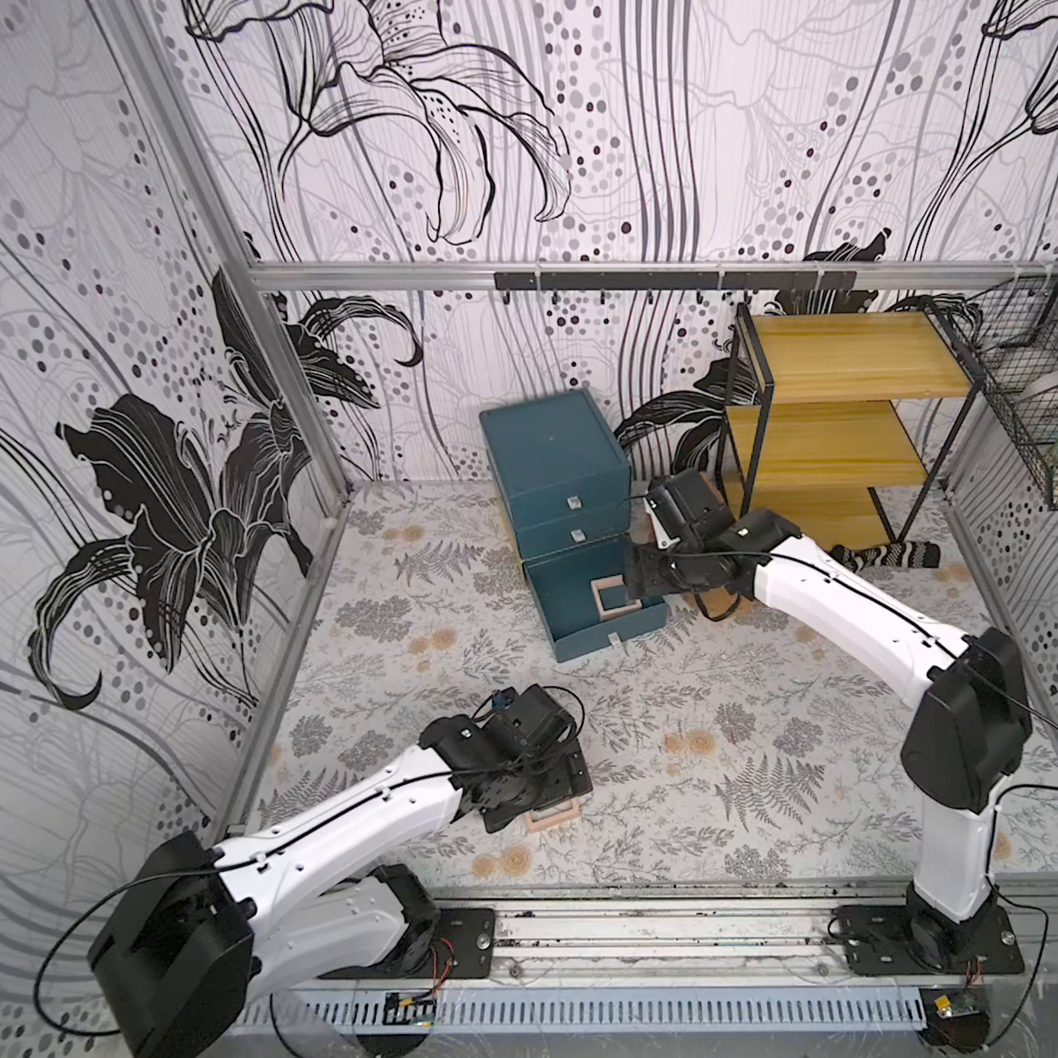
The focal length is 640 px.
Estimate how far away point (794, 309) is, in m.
1.010
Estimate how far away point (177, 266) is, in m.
0.813
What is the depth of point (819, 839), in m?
0.828
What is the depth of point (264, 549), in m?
1.027
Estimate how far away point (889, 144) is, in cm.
82.8
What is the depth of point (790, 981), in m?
0.731
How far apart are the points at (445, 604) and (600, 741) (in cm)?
35.4
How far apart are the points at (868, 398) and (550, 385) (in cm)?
56.0
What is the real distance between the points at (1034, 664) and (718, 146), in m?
0.912
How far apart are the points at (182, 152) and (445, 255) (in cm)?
32.4
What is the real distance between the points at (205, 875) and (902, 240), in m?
1.075
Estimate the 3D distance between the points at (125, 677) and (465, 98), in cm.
79.2
